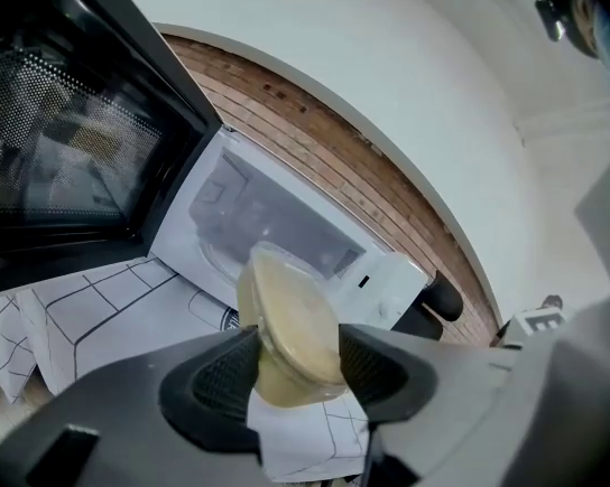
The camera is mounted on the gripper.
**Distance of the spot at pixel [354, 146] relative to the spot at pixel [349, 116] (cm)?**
Estimated: 13.1 centimetres.

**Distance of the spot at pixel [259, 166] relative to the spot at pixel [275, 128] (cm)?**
Estimated: 54.3 centimetres.

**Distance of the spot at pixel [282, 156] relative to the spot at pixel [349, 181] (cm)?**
Estimated: 30.5 centimetres.

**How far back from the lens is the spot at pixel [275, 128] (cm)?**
It's 61.6 centimetres away.

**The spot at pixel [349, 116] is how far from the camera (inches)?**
The camera is 22.9 inches from the spot at pixel [349, 116].

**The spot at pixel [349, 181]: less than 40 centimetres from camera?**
no

